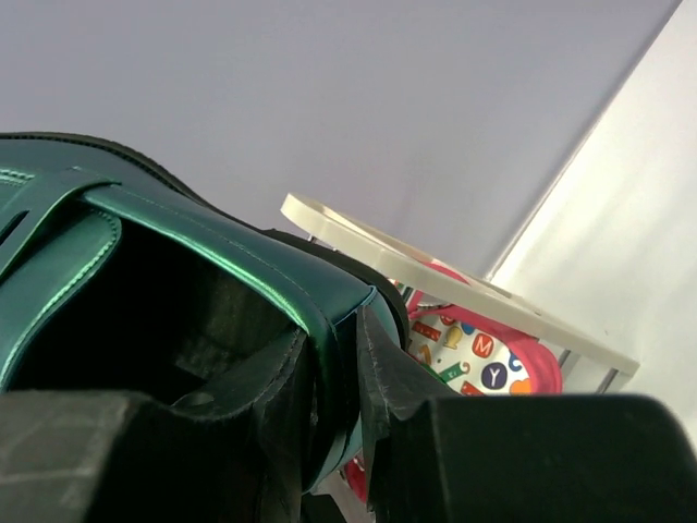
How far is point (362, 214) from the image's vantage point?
1.869 ft

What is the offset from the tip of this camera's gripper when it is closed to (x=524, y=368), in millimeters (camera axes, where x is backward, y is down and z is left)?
(-198, 65, -146)

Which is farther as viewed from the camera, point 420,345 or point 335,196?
point 335,196

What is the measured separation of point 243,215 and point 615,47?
0.542 metres

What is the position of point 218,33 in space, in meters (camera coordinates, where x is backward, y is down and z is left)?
(-0.420, -0.228, 0.130)

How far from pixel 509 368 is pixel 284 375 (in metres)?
0.311

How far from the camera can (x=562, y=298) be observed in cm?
58.8

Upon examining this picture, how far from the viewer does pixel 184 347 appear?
19.1cm

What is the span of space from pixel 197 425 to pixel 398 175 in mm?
537

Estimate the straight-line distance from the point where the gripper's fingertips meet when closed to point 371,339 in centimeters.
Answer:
4.2

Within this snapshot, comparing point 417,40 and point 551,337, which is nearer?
point 551,337

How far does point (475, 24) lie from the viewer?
0.495m

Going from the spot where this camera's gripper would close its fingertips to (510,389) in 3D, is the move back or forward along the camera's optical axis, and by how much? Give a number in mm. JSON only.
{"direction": "forward", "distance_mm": 202}

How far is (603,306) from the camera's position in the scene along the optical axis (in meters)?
0.539

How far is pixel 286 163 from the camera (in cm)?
50.1

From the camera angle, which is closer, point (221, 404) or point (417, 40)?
point (221, 404)

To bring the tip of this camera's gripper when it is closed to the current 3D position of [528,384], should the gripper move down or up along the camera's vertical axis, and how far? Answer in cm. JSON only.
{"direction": "down", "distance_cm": 7.5}

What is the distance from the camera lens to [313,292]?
13.0 cm

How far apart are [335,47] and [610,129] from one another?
1.376ft

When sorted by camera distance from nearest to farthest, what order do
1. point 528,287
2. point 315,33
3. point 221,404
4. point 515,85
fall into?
point 221,404 < point 315,33 < point 515,85 < point 528,287

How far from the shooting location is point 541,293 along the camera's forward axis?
0.617 metres

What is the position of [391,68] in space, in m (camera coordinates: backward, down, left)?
(-0.488, -0.224, -0.047)

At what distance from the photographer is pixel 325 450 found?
0.123m

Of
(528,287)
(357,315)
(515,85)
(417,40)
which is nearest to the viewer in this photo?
(357,315)

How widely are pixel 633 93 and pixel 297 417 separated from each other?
0.700 metres

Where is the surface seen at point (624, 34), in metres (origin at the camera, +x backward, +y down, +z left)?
(-0.568, -0.307, -0.366)
